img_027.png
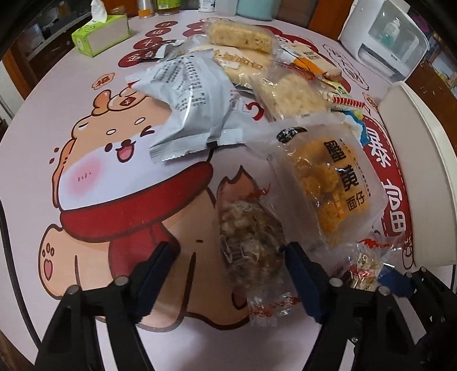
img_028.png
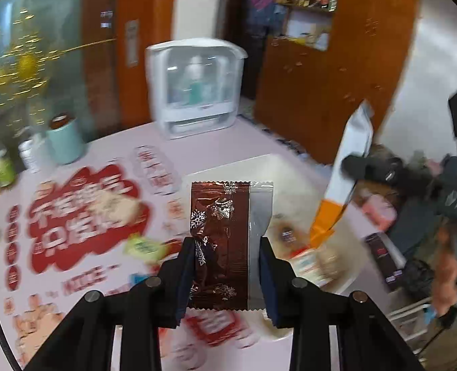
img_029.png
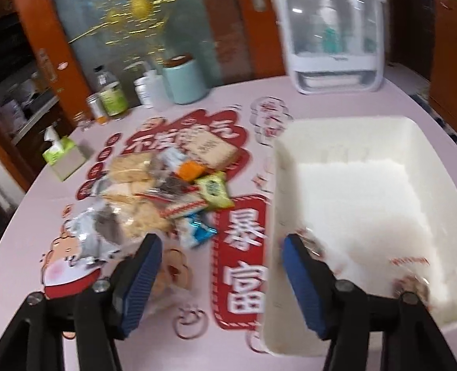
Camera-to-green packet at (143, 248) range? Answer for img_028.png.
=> 337 mm
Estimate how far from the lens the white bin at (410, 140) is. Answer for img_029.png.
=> 308 mm
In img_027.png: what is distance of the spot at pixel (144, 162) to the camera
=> 144 mm
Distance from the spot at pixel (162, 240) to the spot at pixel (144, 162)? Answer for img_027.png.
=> 68 mm
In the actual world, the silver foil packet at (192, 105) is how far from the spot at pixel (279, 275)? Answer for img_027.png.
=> 121 mm
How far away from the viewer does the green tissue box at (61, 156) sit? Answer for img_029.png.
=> 529 mm
